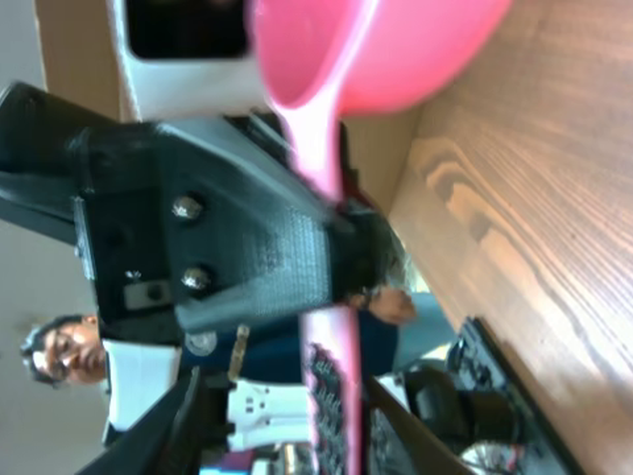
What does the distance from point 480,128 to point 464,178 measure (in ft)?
0.267

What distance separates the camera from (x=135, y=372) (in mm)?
325

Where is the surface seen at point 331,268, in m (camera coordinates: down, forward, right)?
(0.006, 0.077, 0.002)

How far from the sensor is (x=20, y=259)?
2434 mm

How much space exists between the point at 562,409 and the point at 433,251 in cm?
35.0

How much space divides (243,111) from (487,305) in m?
0.574

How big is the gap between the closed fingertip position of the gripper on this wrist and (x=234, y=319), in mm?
26

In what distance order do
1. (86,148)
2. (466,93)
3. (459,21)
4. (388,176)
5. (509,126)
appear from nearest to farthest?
1. (459,21)
2. (86,148)
3. (509,126)
4. (466,93)
5. (388,176)

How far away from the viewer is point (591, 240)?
47.3 cm

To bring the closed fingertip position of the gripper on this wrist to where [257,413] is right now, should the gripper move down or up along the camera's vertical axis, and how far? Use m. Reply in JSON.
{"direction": "down", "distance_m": 0.153}

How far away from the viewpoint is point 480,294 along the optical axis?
64.8cm

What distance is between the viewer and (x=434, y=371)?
51.1cm

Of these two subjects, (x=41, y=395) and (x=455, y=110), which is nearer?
(x=455, y=110)

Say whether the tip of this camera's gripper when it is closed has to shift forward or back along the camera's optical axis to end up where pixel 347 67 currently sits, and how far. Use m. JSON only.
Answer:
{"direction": "back", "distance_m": 0.019}

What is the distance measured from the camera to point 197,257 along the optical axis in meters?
0.126

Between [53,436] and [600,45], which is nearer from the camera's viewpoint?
[600,45]

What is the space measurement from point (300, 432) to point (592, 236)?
0.369 m

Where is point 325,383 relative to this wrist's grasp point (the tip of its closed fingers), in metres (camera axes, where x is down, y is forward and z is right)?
(-0.001, 0.004, 0.010)

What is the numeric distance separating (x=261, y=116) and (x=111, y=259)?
0.225ft

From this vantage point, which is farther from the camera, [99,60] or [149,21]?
[99,60]

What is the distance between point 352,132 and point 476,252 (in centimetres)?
36.9

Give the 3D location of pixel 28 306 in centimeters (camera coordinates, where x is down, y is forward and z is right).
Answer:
(45.4, 263.0, -188.7)

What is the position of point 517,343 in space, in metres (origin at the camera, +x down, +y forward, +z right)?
(0.135, 0.564, 0.254)

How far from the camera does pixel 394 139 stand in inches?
35.95

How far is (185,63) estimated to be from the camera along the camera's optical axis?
13.4 centimetres

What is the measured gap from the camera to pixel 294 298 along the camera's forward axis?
87mm

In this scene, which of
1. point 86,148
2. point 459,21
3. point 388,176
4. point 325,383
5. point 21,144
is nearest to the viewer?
point 459,21
